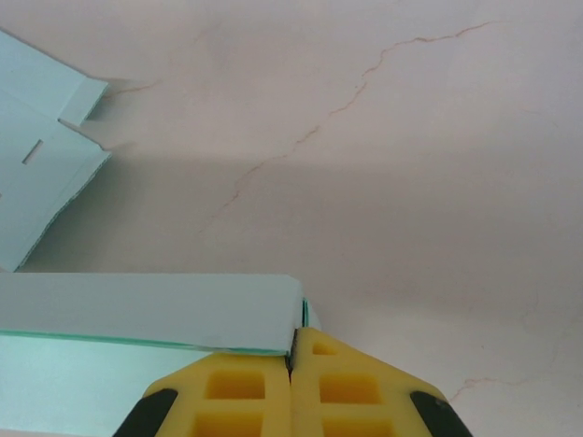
I'd like the distance from the camera to the surface at (x=89, y=317).
About 3.5 inches.
how far is it the surface at (x=304, y=242) to the surface at (x=217, y=283)
About 4.8 inches.
Work out how far the surface at (x=16, y=48) is from the camera's viewpoint.
About 11.1 inches.
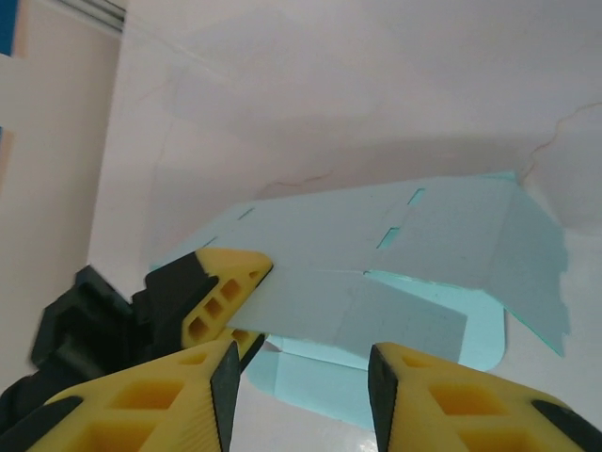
I'd like the distance from the camera to the surface at (x=362, y=148).
About 11.6 inches.
how far is it the surface at (x=384, y=46) to the surface at (x=356, y=44)
About 1.1 inches.
Work out how far the surface at (x=215, y=94) is from the camera's viewpoint.
About 16.9 inches.
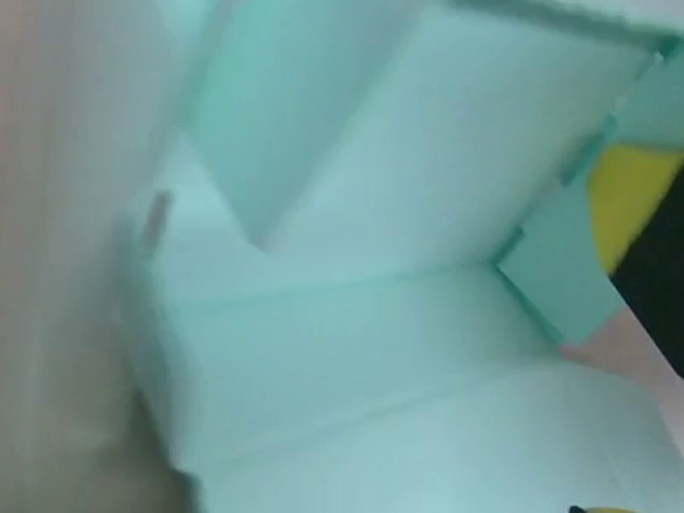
I'd like the distance from the camera to the surface at (x=671, y=384).
About 12.2 inches.
how far is it the surface at (x=311, y=304) to the surface at (x=671, y=384)
About 8.0 inches.
Work out how far the surface at (x=18, y=282) is from the camera's viewpoint.
About 5.4 inches.
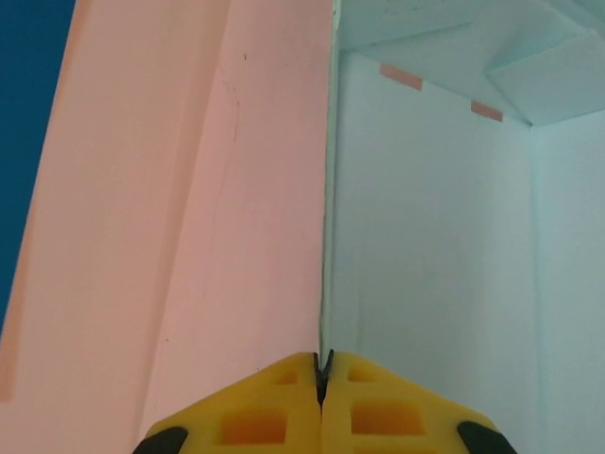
I'd like the distance from the camera to the surface at (x=59, y=24).
About 13.9 inches.
how far is it the surface at (x=18, y=262) to the surface at (x=150, y=290)
About 4.4 inches.
Work out how far the surface at (x=18, y=262) is from the camera's viewpoint.
About 14.0 inches.
